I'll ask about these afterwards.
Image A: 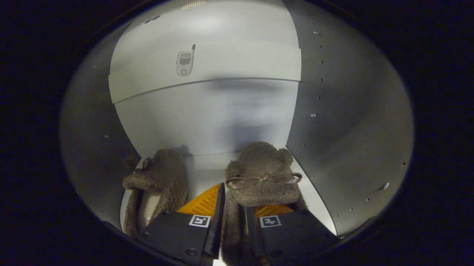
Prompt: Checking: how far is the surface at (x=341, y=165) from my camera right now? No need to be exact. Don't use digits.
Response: One hundred three millimetres

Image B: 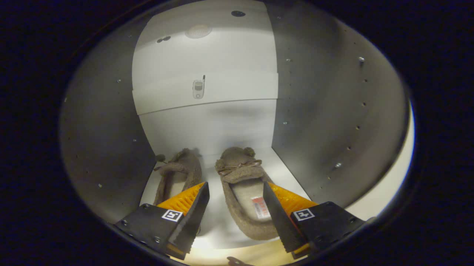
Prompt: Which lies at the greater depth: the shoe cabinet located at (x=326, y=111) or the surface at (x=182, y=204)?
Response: The shoe cabinet located at (x=326, y=111)

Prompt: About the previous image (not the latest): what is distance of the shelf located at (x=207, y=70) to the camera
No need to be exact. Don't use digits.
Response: One hundred forty-two millimetres

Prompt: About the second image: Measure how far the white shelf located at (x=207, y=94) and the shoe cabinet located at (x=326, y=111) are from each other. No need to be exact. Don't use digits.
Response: Two hundred twenty-five millimetres

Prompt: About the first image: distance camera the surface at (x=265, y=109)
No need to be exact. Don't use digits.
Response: One hundred ninety-four millimetres

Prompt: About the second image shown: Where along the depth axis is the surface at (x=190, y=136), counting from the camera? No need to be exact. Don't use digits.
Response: Two hundred eighty-five millimetres

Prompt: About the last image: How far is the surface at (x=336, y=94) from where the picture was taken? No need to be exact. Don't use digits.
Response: One hundred four millimetres

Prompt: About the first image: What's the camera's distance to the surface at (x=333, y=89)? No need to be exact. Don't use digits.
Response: One hundred millimetres

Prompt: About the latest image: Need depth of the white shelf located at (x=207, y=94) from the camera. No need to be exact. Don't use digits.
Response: Two hundred thirty-nine millimetres

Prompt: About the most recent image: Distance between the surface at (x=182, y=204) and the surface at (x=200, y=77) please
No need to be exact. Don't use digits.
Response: Two hundred fifty-two millimetres

